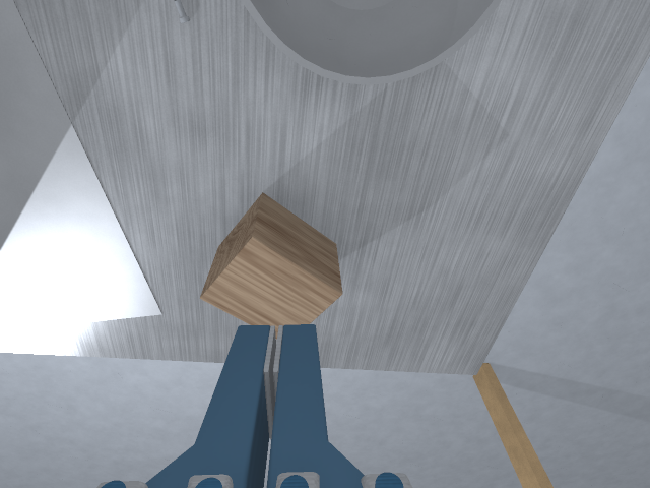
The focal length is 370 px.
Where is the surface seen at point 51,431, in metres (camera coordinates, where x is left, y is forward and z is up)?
(1.056, 1.414, -0.723)

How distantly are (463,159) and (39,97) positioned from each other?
23.7cm

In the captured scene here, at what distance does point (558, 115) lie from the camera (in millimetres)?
210

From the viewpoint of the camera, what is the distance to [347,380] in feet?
4.349

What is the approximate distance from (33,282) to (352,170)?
235 millimetres

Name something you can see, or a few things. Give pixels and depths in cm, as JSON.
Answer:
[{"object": "block", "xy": [273, 268], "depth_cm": 19.5}]

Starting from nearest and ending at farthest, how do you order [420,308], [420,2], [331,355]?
[420,2]
[420,308]
[331,355]

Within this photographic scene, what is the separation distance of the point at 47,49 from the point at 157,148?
66 mm

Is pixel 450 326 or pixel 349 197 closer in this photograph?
pixel 349 197

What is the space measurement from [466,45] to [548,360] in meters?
1.438

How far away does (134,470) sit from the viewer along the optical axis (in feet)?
5.233

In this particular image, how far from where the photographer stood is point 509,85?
7.88 inches

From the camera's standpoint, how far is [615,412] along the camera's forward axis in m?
1.515

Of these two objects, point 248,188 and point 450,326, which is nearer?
point 248,188

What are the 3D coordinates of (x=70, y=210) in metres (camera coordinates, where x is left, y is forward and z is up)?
(0.158, 0.228, 0.021)

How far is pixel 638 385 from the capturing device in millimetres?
1421

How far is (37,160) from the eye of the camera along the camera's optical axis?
0.210 metres

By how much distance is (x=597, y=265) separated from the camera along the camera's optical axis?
1085 millimetres
